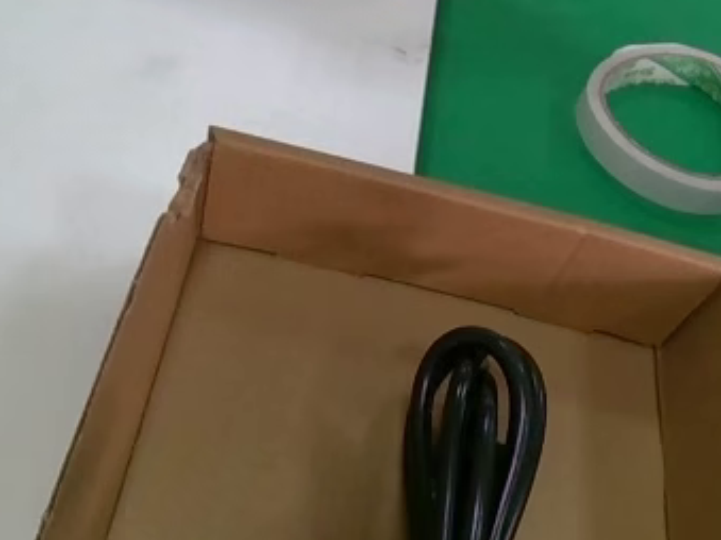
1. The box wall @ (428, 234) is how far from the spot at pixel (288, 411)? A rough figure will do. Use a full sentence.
Measured in 3D, the distance from the spot at pixel (288, 411) to the box wall @ (428, 234) is 3 in.
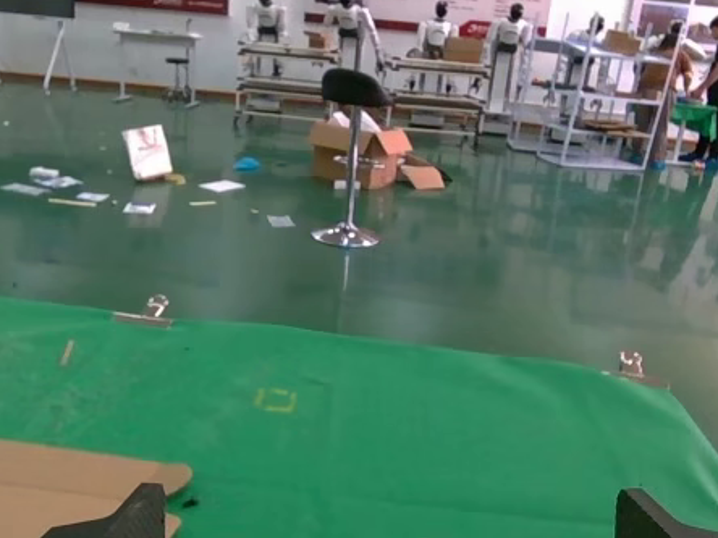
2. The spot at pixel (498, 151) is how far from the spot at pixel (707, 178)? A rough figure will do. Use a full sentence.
Measured in 3D, the distance from the spot at pixel (707, 178) to the spot at pixel (498, 151) is 53 in.
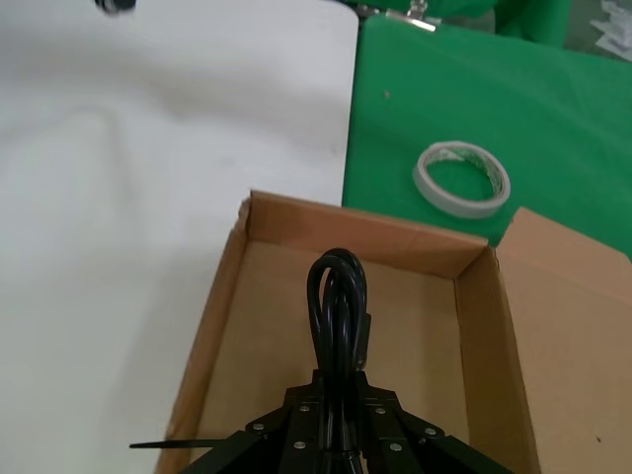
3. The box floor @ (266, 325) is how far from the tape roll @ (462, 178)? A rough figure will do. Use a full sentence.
Measured in 3D, the distance from the tape roll @ (462, 178) to the box floor @ (266, 325) is 10 in.
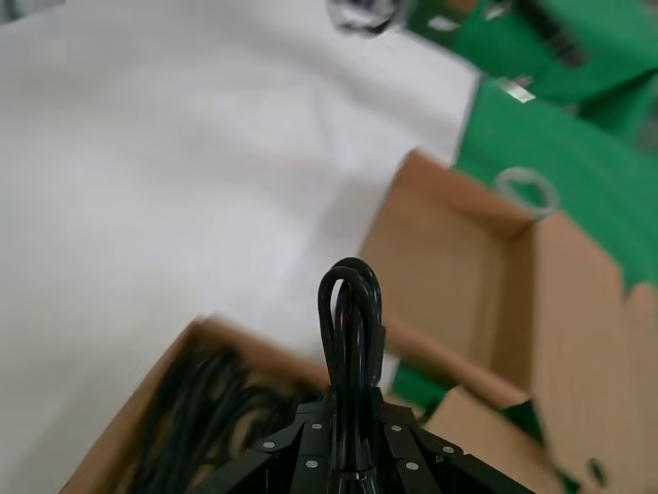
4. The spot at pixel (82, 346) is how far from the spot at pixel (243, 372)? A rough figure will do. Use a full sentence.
Measured in 3D, the distance from the spot at pixel (243, 372) to the spot at pixel (82, 346) is 5 in.
